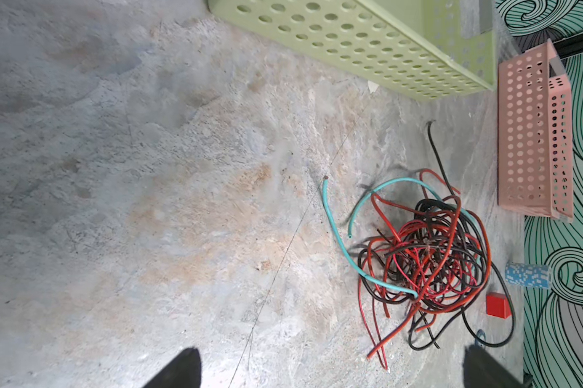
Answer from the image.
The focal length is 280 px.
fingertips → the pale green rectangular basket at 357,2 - 0.170 metres.
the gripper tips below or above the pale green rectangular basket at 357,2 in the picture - Below.
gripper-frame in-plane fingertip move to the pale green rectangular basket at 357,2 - Right: 0.015 metres and up: 0.108 metres.
